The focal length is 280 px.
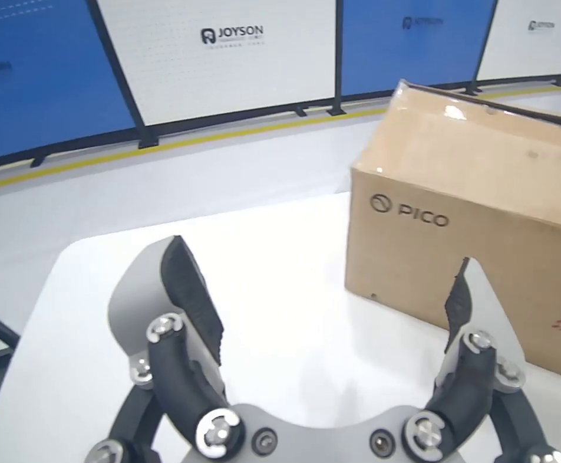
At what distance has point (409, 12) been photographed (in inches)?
78.21

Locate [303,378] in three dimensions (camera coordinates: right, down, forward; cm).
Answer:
(2.2, 14.2, 26.4)

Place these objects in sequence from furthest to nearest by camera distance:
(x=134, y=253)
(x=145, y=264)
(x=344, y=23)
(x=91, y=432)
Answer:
(x=344, y=23), (x=134, y=253), (x=91, y=432), (x=145, y=264)

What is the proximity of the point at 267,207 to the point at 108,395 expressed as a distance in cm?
30.9

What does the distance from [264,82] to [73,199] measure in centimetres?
145.3

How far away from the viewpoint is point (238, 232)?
0.432m

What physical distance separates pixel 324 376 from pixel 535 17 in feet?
11.431

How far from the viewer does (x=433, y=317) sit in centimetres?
27.3

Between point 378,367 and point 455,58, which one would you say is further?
point 455,58

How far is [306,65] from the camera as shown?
211.7cm

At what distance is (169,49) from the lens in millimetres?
1861

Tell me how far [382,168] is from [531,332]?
0.664 ft

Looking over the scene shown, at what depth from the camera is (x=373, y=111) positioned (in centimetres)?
228.5

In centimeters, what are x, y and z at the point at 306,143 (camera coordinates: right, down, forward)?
(18.0, -61.2, 198.1)

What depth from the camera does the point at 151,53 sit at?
184.9cm

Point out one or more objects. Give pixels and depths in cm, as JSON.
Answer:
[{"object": "box", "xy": [498, 199], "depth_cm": 17.7}]

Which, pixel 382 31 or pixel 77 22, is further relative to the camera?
pixel 382 31

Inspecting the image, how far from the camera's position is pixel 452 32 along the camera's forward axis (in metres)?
2.117
